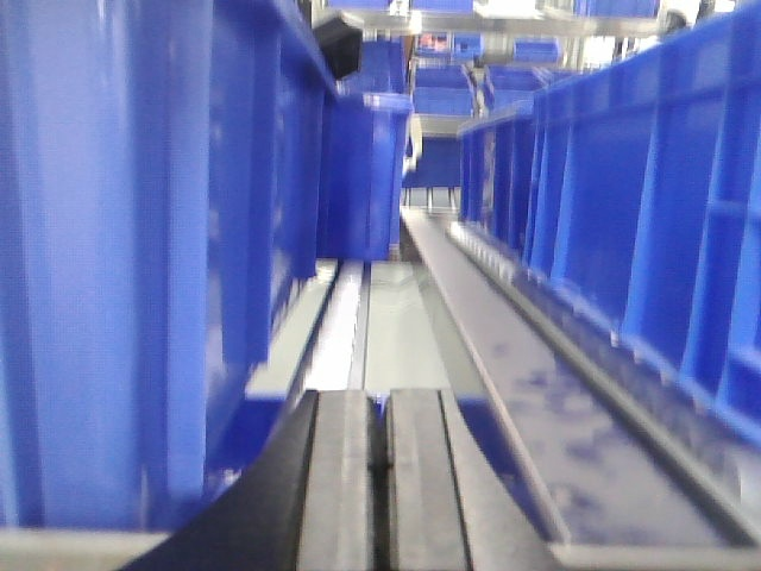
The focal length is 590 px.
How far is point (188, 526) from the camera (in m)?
0.070
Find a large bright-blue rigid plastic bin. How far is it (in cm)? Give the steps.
Position in the image: (365, 133)
Endpoints: (355, 259), (370, 93)
Apparent size = sqrt((370 - 355)**2 + (259 - 93)**2) = 167 px
True size ~ 18.2 cm
Depth = focal length * true size / apparent size = 590 * 18.2 / 167 = 64.3 cm
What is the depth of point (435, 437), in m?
0.091
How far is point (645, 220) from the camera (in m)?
0.320
